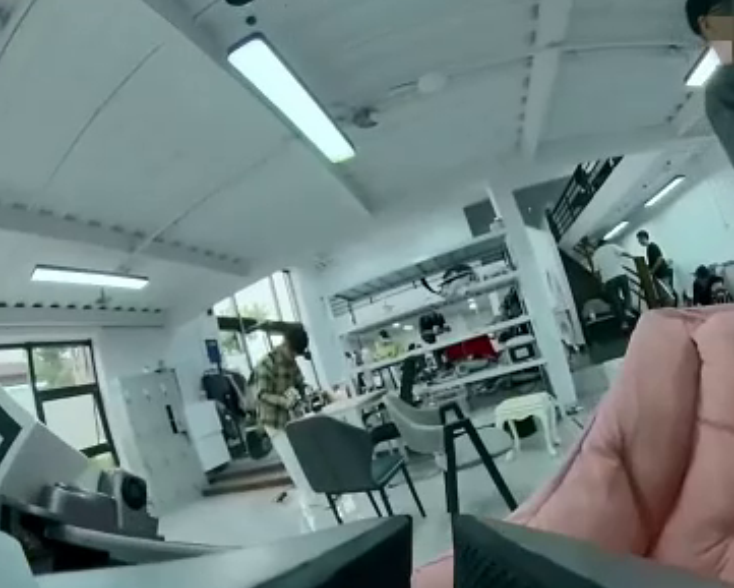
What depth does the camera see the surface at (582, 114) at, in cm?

263 centimeters.

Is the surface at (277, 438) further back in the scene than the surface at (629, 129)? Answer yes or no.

No.

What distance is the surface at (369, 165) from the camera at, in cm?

314 centimeters.

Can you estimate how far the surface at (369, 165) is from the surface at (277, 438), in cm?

264 centimeters.

